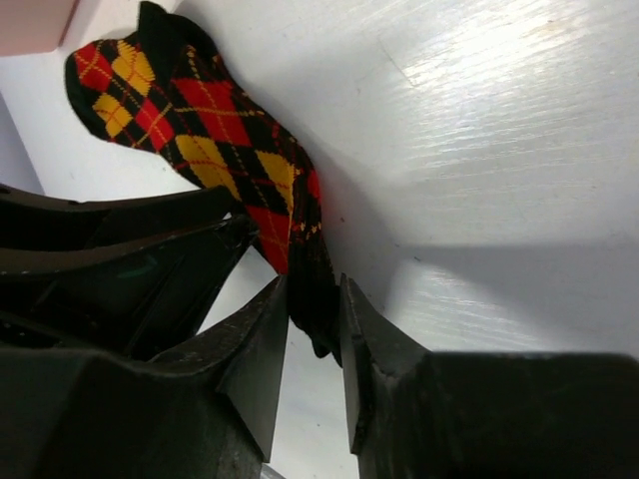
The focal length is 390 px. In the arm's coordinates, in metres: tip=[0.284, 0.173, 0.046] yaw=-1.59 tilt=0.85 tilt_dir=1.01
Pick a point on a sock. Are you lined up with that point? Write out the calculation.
Sock: at (154, 90)
Where the gripper would land if lowered straight down: (375, 251)
Offset right in the image ≈ -0.151 m
Offset up in the image ≈ 0.057 m
Image right, in the arm's axes = (cos(yaw), sin(yaw)) = (cos(-1.59), sin(-1.59)) = (-0.019, -1.000)
Image up, in the arm's axes = (-sin(yaw), cos(yaw)) = (1.000, -0.019)
Move = offset right * image right + offset up * image up = -0.151 * (-0.019, -1.000) + 0.057 * (1.000, -0.019) = (0.060, 0.150) m
Target = tip + move = (0.284, 0.173) + (0.060, 0.150) = (0.344, 0.323) m
Distance to move = sqrt(0.060^2 + 0.150^2) = 0.162 m
Lined up (within 0.02 m)? 0.162 >= 0.02, so no
